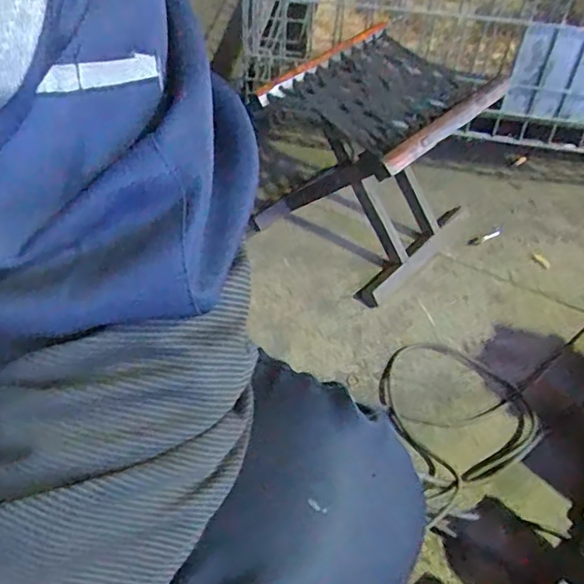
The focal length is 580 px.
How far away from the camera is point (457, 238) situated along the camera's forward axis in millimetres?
1070

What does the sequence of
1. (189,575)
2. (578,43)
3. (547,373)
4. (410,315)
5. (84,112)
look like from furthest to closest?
(578,43), (410,315), (547,373), (189,575), (84,112)

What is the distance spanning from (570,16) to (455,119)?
0.446 metres

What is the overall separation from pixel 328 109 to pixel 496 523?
0.604m

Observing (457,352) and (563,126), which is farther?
(563,126)

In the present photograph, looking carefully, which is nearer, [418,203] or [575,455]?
[575,455]

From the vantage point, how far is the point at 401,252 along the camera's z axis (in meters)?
0.955

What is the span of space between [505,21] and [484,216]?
410mm

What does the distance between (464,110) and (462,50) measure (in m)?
0.540

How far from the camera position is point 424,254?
3.391 feet

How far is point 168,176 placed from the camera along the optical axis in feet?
0.584

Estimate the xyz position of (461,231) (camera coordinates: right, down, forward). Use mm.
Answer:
(313, -113, 1075)

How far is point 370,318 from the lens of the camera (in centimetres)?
90.7

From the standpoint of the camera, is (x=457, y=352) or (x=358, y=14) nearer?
(x=457, y=352)

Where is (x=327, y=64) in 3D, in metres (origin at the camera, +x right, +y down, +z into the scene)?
(0.054, -0.346, 0.888)

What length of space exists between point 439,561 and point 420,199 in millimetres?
576

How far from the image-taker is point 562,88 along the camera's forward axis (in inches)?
40.15

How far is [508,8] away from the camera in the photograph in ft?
3.848

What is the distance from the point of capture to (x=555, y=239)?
1.046 m

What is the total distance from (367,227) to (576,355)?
1.253 ft

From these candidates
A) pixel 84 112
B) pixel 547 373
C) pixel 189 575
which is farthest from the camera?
pixel 547 373

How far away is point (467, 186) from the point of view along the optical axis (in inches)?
44.49

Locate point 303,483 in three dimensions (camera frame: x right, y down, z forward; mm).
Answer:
(5, 77, 234)
